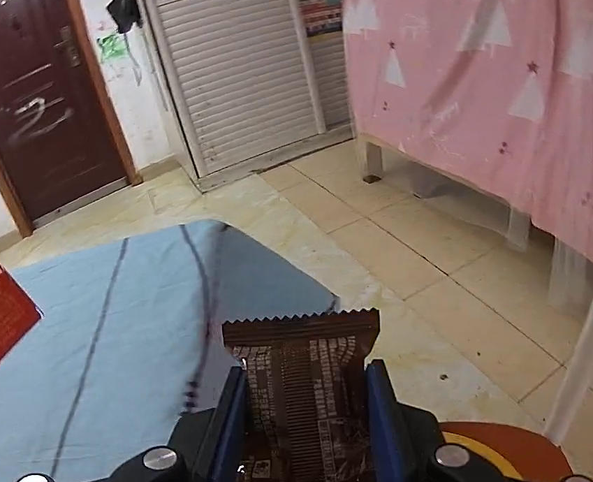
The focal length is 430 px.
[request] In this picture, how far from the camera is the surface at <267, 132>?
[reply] 2.29 m
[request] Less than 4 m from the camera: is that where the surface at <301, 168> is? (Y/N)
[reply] Y
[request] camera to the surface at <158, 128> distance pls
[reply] 2.59 m
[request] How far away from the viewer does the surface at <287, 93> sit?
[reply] 2.23 m
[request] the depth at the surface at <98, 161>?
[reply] 2.52 m
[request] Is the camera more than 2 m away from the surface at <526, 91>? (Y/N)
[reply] N
